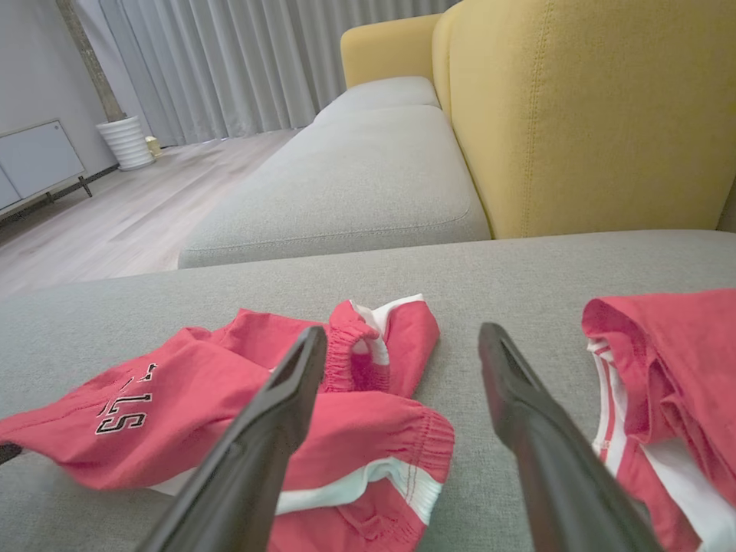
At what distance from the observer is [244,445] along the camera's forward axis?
0.070m

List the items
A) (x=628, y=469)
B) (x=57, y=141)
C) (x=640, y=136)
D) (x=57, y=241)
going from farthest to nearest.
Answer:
(x=57, y=141) → (x=57, y=241) → (x=640, y=136) → (x=628, y=469)

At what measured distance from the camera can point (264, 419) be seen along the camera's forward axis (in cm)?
7.6

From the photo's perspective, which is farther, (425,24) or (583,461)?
(425,24)

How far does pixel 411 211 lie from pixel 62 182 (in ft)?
8.978

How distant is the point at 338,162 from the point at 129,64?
390.2 centimetres

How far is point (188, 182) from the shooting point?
2597 mm

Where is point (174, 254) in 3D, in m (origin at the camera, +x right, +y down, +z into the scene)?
(-0.771, -0.084, 1.577)

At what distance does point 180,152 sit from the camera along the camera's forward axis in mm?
3644

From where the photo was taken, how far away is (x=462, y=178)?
0.752 m

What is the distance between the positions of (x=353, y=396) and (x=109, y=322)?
0.357 meters

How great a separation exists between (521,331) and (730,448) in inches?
6.01

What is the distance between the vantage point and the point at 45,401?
317mm

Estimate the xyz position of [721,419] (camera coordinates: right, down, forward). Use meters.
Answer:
(0.157, 0.063, 0.148)

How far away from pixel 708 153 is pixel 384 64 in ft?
8.288

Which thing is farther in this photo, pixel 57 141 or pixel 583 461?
pixel 57 141

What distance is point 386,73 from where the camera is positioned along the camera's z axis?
2646 millimetres

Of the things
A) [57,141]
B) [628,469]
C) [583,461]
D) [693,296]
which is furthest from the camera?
[57,141]

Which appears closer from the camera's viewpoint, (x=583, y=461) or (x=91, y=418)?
(x=583, y=461)

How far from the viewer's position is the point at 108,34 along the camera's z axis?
3.489 metres

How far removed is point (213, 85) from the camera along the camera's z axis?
3.676 metres

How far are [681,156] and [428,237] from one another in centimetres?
34.7

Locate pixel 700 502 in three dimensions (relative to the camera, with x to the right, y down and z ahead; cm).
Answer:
(14.9, 10.1, 14.6)
